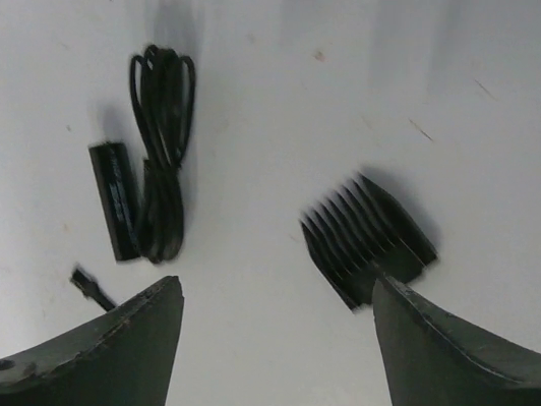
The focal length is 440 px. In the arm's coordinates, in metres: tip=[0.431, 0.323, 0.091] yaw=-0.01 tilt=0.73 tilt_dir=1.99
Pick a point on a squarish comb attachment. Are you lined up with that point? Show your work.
Squarish comb attachment: pixel (368, 238)
Where the gripper would land if lowered straight down: (327, 239)
Offset right in the image ≈ 0.020 m
Offset up in the image ≈ 0.002 m
Image right, in the arm's axes = (cos(yaw), sin(yaw)) = (cos(-0.01), sin(-0.01)) = (1.000, -0.010)
Image up, in the arm's axes = (-sin(yaw), cos(yaw)) = (0.010, 1.000)
Move = offset right × image right + offset up × image up = 0.020 × (1.000, -0.010) + 0.002 × (0.010, 1.000) = (0.020, 0.002) m
New position = tip + move = (0.431, 0.323) + (0.020, 0.002) = (0.451, 0.325) m
Distance to move = √(0.020² + 0.002²) = 0.02010 m
Lined up (within 0.02 m)? 0.02010 ≥ 0.02, so no
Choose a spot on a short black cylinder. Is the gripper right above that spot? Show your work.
Short black cylinder: pixel (114, 198)
Where the gripper would land if lowered straight down: (327, 239)
Offset right in the image ≈ -0.113 m
Offset up in the image ≈ 0.016 m
Image right, in the arm's axes = (cos(yaw), sin(yaw)) = (cos(-0.01), sin(-0.01)) = (1.000, -0.010)
Image up, in the arm's axes = (-sin(yaw), cos(yaw)) = (0.010, 1.000)
Move = offset right × image right + offset up × image up = -0.113 × (1.000, -0.010) + 0.016 × (0.010, 1.000) = (-0.113, 0.017) m
New position = tip + move = (0.431, 0.323) + (-0.113, 0.017) = (0.318, 0.340) m
Distance to move = √((-0.113)² + 0.017²) = 0.114 m
Lined up (within 0.02 m)? 0.114 ≥ 0.02, so no
